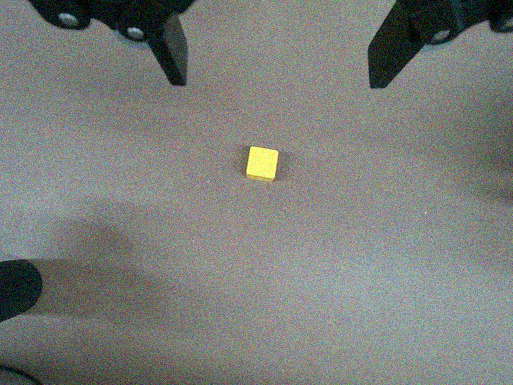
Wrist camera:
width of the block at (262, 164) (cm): 5
